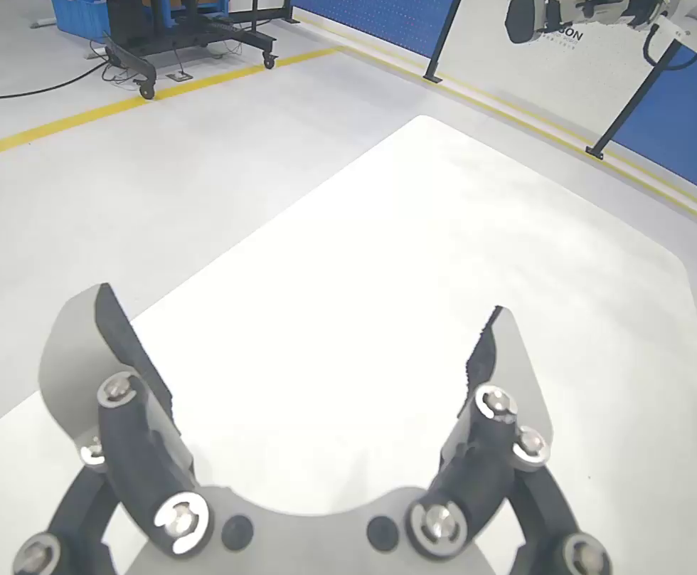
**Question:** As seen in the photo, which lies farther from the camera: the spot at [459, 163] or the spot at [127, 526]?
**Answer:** The spot at [459, 163]

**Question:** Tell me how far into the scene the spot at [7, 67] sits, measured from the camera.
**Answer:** ~63.2in

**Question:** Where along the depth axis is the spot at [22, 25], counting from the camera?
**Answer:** ~77.8in

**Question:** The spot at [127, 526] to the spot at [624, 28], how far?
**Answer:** ~130.9in

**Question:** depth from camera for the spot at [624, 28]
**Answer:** ~86.4in

